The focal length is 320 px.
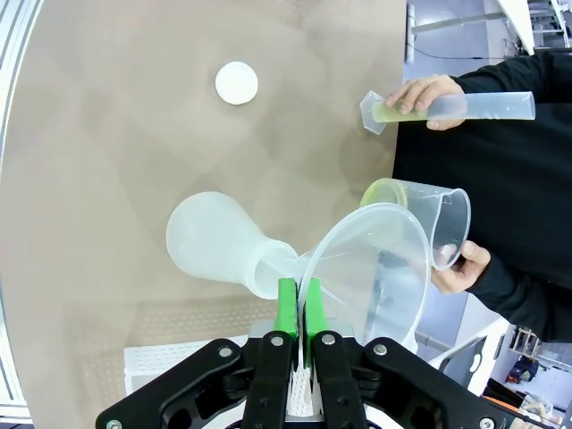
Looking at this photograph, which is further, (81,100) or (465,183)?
(465,183)

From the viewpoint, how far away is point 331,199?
0.49 meters

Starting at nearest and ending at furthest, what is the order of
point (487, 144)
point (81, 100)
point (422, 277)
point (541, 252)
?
1. point (422, 277)
2. point (81, 100)
3. point (541, 252)
4. point (487, 144)

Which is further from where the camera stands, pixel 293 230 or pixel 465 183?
pixel 465 183

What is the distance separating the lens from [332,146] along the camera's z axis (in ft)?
1.58

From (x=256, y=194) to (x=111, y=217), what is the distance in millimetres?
186

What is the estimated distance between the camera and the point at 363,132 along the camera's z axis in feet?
1.69

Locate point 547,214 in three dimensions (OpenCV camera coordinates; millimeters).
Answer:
(420, -9, 403)

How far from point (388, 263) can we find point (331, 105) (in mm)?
349

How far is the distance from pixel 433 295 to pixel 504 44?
2934 mm

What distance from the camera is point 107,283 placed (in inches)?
12.82

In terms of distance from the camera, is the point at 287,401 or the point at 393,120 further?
the point at 393,120

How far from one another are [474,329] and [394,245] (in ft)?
14.19

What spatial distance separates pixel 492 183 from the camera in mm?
470

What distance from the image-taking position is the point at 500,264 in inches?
17.04

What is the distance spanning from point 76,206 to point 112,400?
0.26 m

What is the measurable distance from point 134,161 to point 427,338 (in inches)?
117.19

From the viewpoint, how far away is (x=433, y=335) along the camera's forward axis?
2.79m

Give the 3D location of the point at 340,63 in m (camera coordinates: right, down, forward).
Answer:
(0.084, -0.247, 0.467)

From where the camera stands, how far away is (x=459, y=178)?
1.682ft

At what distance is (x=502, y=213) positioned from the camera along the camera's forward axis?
0.46 meters

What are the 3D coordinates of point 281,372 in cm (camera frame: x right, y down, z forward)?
(-0.2, 4.4, 8.6)

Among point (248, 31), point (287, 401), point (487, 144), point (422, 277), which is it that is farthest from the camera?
point (487, 144)
